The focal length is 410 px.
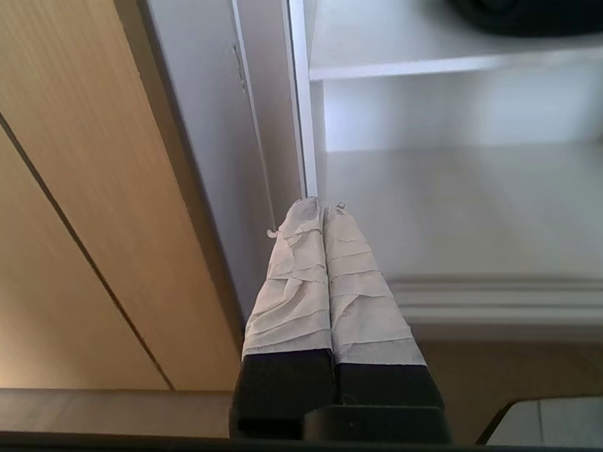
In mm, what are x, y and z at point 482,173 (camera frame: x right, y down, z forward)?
(438, -127, 1030)

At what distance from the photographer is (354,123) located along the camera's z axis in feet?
3.520

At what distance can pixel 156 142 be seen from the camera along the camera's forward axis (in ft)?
1.314

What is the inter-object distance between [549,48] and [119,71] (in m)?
0.555

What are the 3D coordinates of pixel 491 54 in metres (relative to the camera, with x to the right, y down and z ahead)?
(0.257, -0.234, 0.578)

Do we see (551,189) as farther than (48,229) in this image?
Yes

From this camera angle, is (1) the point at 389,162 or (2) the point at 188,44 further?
(1) the point at 389,162

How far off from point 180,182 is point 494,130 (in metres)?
0.938

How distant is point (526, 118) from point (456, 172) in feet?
0.796

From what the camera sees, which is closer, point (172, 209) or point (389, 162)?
point (172, 209)

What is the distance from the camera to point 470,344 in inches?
32.26

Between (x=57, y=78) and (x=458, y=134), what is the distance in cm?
97.4

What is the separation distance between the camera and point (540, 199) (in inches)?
37.95

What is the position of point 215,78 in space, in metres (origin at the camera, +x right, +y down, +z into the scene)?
(-0.100, -0.168, 0.467)

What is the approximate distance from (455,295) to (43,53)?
30.29 inches

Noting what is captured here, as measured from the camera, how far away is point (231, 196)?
58.8 centimetres

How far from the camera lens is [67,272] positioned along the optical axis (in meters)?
0.546

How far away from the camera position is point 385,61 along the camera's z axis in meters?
0.581

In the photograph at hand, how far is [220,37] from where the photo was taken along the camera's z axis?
0.435m

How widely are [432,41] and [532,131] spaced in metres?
0.647

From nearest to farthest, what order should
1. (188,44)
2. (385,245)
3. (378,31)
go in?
(188,44)
(378,31)
(385,245)

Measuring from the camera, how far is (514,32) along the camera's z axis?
0.595 m

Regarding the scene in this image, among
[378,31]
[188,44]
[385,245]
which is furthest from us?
[385,245]
